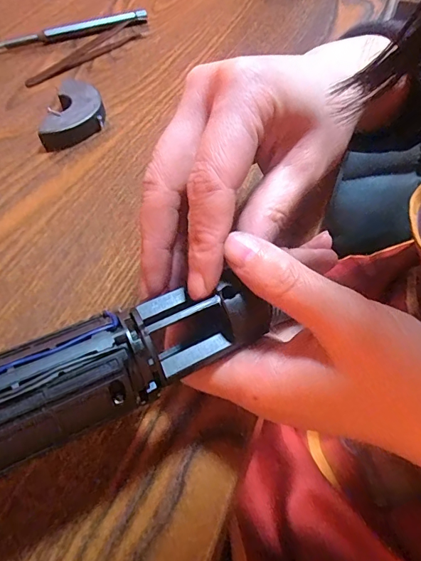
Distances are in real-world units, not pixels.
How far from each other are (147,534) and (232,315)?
0.09 m

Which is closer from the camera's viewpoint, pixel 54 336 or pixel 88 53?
pixel 54 336

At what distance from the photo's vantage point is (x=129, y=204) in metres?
0.25

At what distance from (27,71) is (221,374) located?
1.043ft

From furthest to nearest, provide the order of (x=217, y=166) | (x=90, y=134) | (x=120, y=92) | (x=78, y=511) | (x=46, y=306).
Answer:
(x=120, y=92) → (x=90, y=134) → (x=46, y=306) → (x=78, y=511) → (x=217, y=166)

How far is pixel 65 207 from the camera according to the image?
25.8cm

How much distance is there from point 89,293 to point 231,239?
0.10m

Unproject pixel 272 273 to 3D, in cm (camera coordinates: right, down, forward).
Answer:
(2.1, -0.3, 14.1)

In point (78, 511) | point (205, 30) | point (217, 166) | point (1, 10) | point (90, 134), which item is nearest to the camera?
point (217, 166)

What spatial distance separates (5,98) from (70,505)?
29.2cm

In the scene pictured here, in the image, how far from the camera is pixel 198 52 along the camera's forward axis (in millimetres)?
346

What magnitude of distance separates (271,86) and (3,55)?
31.8cm

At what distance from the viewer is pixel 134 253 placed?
0.23 metres

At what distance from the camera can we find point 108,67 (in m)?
0.35

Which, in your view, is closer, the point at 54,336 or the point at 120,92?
the point at 54,336

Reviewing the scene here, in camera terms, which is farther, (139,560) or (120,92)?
(120,92)

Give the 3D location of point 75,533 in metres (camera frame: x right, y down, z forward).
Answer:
(-0.047, 0.089, 0.165)

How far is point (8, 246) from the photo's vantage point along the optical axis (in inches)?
9.59

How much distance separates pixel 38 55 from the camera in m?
0.36

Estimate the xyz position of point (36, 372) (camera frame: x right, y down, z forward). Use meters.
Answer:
(-0.051, 0.026, 0.132)

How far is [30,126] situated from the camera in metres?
0.31

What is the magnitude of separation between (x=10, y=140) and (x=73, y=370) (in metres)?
0.23

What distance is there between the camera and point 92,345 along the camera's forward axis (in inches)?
5.45
